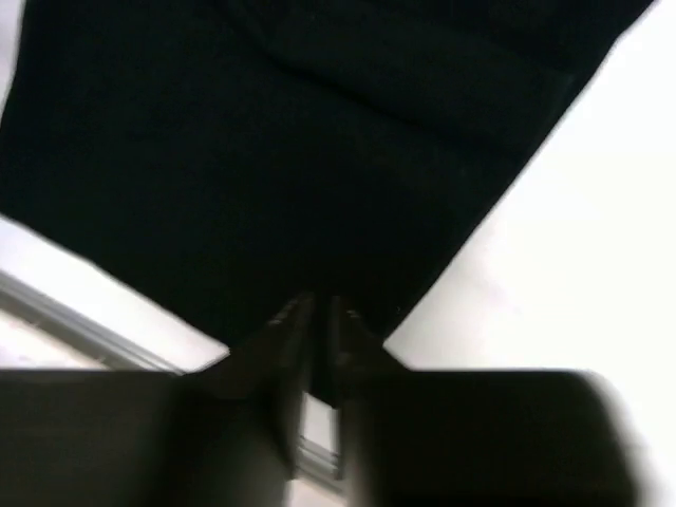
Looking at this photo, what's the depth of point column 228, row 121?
21.4 cm.
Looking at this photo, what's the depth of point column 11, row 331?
29.6 cm.
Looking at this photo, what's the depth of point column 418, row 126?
20.0 cm.
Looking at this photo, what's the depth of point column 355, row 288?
24.0 cm.
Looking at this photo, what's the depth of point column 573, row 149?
19.5 cm.
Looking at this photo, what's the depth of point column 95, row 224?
24.7 cm.
